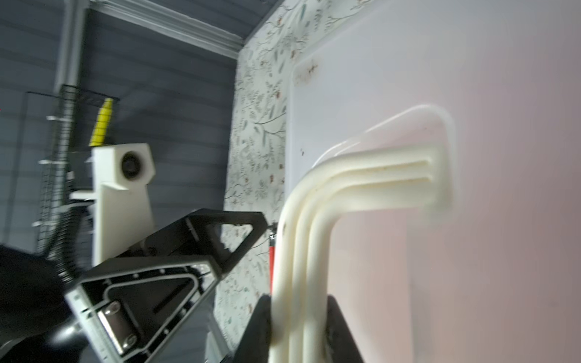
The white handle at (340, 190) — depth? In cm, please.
~9.0 cm.
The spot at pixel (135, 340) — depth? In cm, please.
~15.8 cm.
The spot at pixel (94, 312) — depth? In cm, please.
~15.1 cm.
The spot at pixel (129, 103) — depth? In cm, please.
~63.3 cm.
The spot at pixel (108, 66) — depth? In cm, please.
~60.6 cm.
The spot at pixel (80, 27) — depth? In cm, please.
~56.2 cm.
